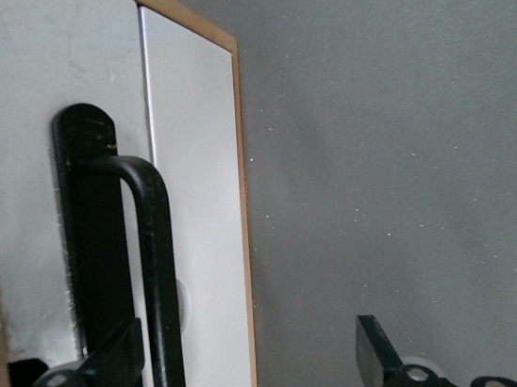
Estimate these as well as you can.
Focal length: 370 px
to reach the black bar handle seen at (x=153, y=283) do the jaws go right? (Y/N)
N.
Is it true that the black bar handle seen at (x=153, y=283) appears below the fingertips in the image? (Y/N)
N.
